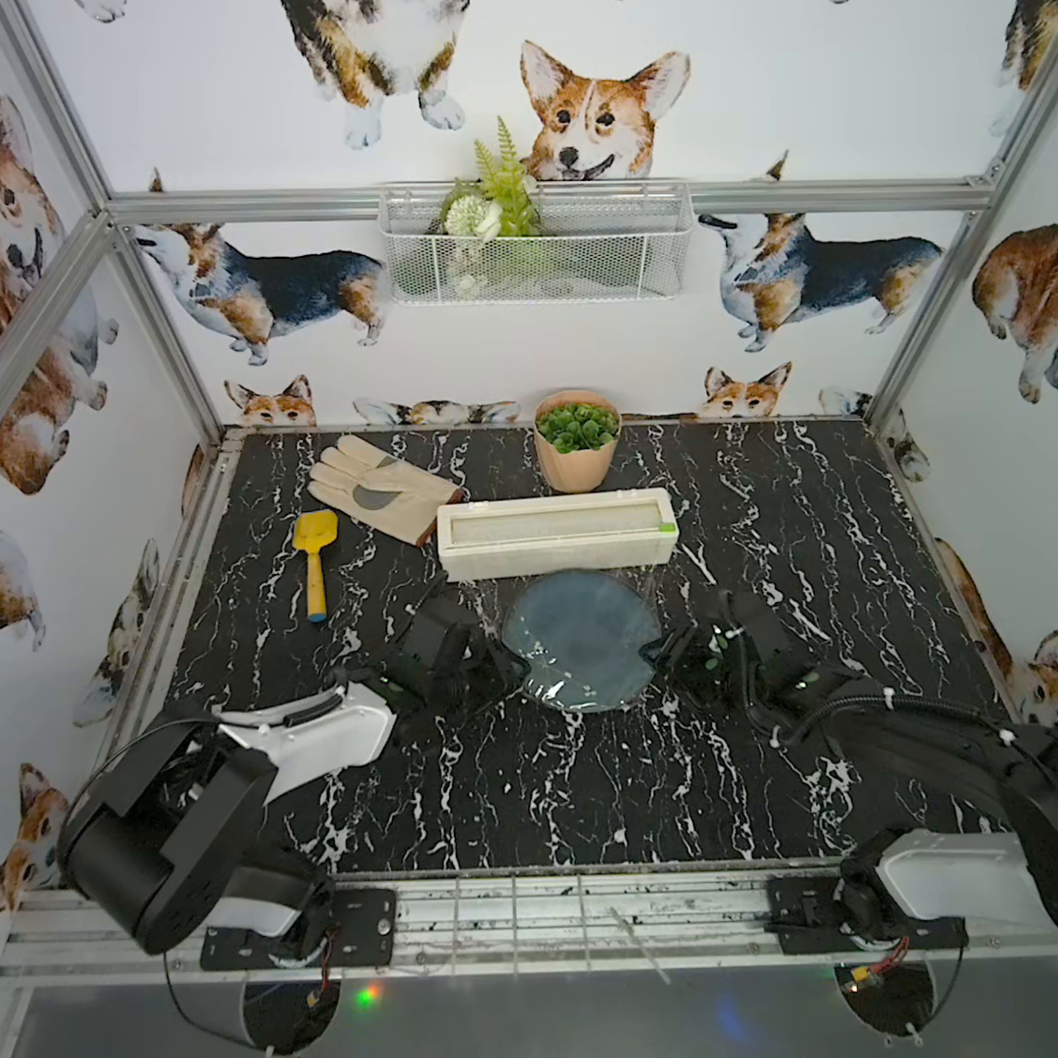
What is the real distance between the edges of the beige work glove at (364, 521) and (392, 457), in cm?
12.3
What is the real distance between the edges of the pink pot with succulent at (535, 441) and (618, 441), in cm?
12.4
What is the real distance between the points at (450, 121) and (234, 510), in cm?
67.0
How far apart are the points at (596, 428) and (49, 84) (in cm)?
79.3
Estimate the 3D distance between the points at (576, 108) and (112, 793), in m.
0.865
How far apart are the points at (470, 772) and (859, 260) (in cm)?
91.3
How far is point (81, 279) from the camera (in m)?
0.875
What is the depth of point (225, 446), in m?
1.260
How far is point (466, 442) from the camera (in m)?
1.224
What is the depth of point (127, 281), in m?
1.002
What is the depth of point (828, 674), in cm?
66.8
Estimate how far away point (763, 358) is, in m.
1.184
